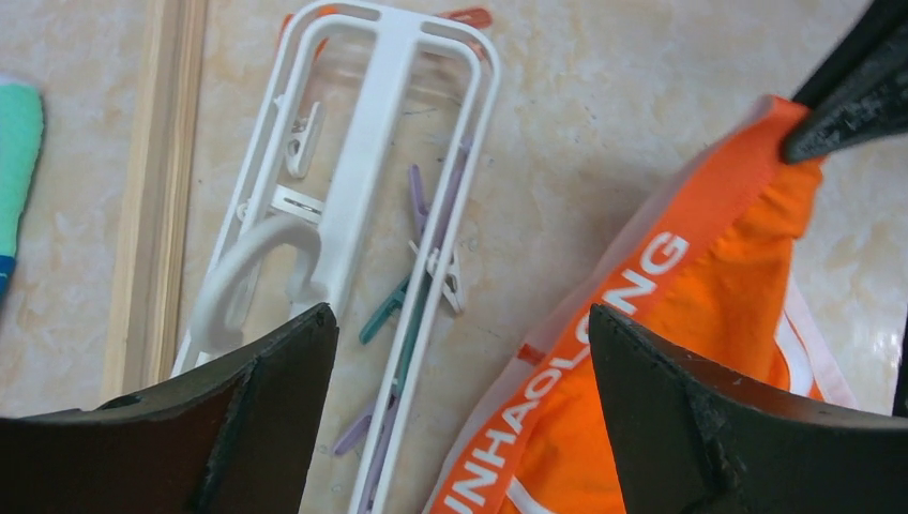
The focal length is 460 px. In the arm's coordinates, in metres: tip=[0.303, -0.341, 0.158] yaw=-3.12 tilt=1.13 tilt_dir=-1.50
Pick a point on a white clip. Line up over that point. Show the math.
White clip: pixel (307, 127)
Spot straight below the gripper: (482, 347)
Gap right in the picture ~ -0.113 m
Gap up in the picture ~ 0.140 m
Picture right, in the arm's axes = (cos(yaw), sin(yaw)) = (cos(-3.12), sin(-3.12)) = (-1.000, -0.022)
Picture up, in the arm's axes = (-sin(yaw), cos(yaw)) = (0.022, -1.000)
Move = gap right * picture right + gap up * picture up = -0.113 * (-1.000, -0.022) + 0.140 * (0.022, -1.000) = (0.116, -0.138) m
Goal = tip + move = (0.303, -0.341) + (0.116, -0.138) = (0.419, -0.479) m
Length of the move = sqrt(0.116**2 + (-0.138)**2) = 0.180 m
Lined up before moving (within 0.02 m)? 0.180 >= 0.02, so no
